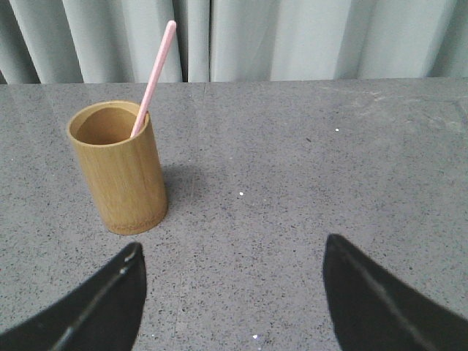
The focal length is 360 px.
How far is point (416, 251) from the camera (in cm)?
39.0
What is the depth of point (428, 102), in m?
0.620
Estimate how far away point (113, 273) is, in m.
0.090
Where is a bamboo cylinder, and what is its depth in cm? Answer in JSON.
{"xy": [121, 167], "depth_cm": 34.3}
